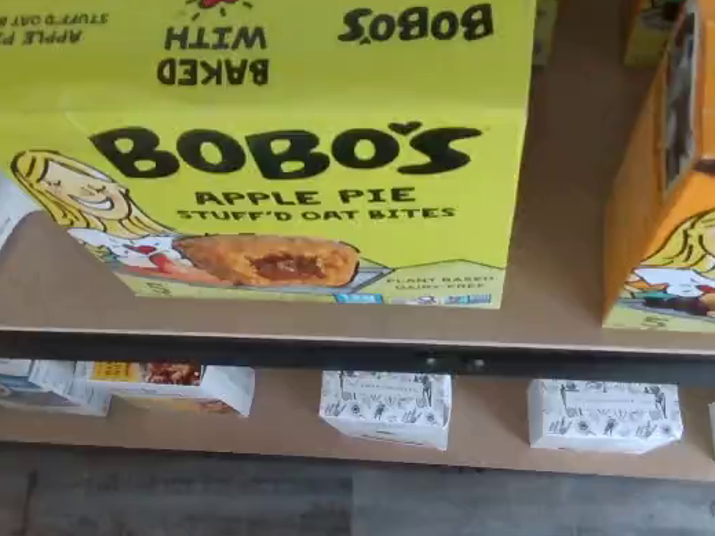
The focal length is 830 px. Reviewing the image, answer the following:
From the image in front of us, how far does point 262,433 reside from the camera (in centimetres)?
96.3

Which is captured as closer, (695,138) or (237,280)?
(695,138)

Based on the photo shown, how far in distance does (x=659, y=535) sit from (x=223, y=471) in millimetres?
507

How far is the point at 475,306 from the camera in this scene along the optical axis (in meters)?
0.331

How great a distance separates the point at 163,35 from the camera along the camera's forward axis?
21.0cm

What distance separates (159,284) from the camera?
331mm

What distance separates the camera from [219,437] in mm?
968

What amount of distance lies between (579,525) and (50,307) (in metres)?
0.754

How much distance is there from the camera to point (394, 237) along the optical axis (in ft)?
0.879

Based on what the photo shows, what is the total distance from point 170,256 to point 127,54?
0.332 ft

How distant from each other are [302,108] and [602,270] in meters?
0.173

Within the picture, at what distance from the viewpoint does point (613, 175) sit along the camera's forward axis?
341 millimetres

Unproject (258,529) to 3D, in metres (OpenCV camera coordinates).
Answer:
(-0.118, 0.312, 0.992)

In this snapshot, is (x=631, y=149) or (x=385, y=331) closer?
(x=631, y=149)

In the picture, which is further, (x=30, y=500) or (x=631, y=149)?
(x=30, y=500)

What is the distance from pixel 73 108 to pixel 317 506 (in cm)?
84.6

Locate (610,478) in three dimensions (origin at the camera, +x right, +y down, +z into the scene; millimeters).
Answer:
(288, 240, 959)

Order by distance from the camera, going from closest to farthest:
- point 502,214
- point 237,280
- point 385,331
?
point 502,214, point 237,280, point 385,331

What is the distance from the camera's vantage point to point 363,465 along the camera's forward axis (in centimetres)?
100.1

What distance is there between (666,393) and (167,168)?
62.7 centimetres

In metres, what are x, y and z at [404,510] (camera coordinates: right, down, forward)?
(0.055, 0.284, 0.978)

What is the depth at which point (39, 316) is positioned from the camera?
358 mm

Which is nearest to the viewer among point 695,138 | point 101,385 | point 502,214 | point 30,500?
point 695,138
